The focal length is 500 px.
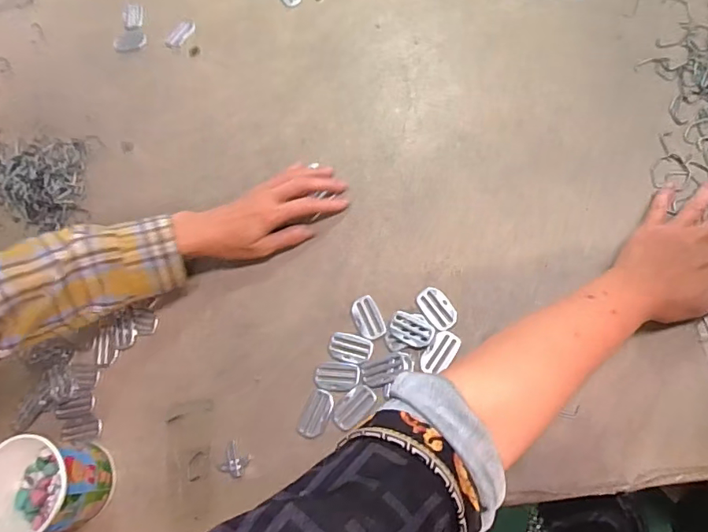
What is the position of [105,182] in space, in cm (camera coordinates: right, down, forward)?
(-29.8, -9.9, 66.2)

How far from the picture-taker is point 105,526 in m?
0.524

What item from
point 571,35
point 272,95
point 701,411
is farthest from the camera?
point 272,95

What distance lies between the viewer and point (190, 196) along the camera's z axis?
622 mm

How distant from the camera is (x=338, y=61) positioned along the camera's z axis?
0.631 metres

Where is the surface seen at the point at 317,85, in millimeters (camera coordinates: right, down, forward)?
(-39, -215, 631)

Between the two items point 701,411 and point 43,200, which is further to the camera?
point 43,200

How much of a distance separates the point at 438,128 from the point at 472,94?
0.057m

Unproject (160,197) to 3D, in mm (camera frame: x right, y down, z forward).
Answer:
(-223, -78, 632)

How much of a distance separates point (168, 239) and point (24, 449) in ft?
0.798

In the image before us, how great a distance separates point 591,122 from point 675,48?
0.125 meters

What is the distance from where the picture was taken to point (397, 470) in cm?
25.2

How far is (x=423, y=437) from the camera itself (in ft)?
0.896

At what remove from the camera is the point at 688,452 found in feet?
1.274

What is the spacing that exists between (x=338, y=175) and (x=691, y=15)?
41.8 centimetres

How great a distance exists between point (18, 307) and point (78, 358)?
0.108m

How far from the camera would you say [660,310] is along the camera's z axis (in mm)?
388

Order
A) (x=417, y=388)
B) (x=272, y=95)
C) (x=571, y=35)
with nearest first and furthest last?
(x=417, y=388) → (x=571, y=35) → (x=272, y=95)

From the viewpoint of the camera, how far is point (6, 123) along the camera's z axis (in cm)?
74.6

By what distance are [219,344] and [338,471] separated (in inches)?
12.18

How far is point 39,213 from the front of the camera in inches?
26.29

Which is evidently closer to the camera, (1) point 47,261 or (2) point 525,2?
(1) point 47,261

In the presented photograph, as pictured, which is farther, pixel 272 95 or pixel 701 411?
pixel 272 95
